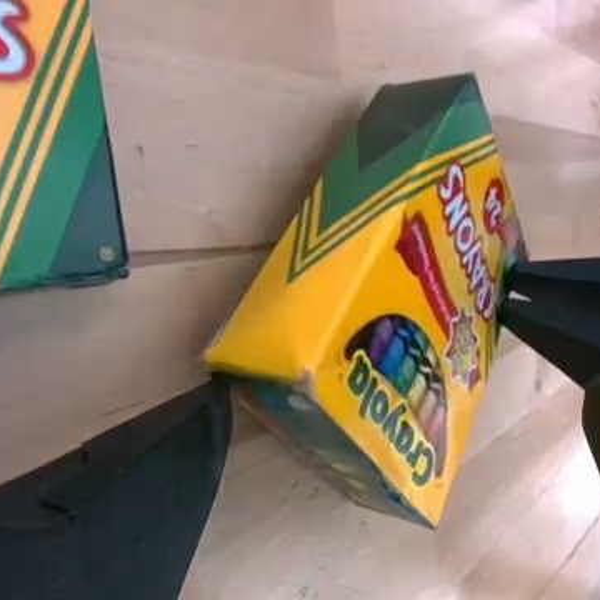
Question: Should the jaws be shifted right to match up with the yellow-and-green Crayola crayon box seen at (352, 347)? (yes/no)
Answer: no

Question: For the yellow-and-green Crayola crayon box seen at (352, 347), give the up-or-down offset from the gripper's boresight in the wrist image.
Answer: up 0.4 inches

